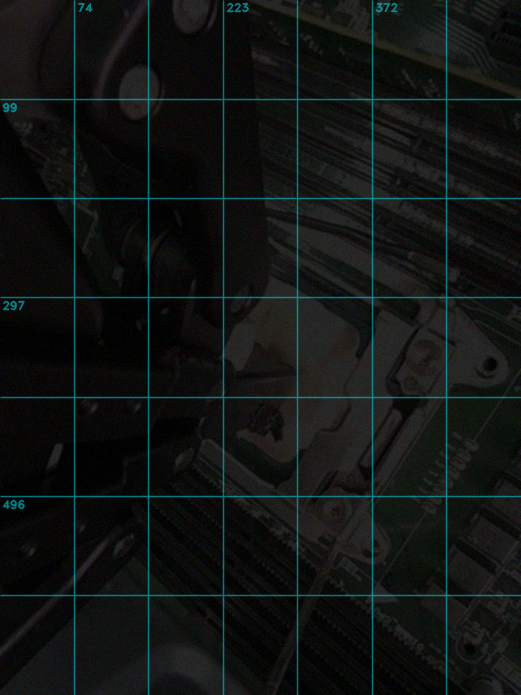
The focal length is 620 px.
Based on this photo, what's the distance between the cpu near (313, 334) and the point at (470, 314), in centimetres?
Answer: ~3.9 centimeters
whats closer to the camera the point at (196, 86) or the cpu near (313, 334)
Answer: The point at (196, 86)
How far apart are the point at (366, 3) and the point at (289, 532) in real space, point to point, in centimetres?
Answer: ~14.4 centimeters
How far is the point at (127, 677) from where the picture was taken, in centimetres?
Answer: ~17.1 centimeters
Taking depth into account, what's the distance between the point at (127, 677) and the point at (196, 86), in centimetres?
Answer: ~16.1 centimeters
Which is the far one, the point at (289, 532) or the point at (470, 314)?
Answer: The point at (289, 532)
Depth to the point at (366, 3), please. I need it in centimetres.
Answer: ~16.0 centimeters
